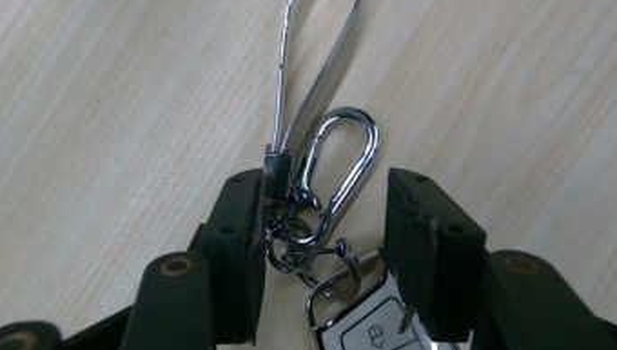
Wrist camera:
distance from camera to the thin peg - Can't see any thin peg
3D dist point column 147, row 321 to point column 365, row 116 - 9.0 cm
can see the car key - Yes
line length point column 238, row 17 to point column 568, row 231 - 12.7 cm
